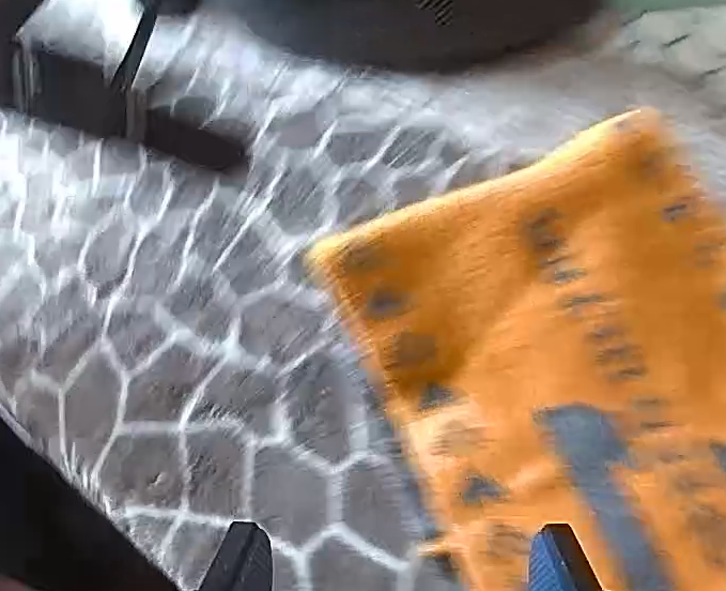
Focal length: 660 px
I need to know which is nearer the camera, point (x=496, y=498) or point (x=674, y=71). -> Point (x=496, y=498)
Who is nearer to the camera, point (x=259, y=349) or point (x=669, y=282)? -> Point (x=669, y=282)
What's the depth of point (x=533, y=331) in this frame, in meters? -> 0.192 meters
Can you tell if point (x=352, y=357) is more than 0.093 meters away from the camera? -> Yes
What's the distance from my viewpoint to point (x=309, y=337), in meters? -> 0.225 meters
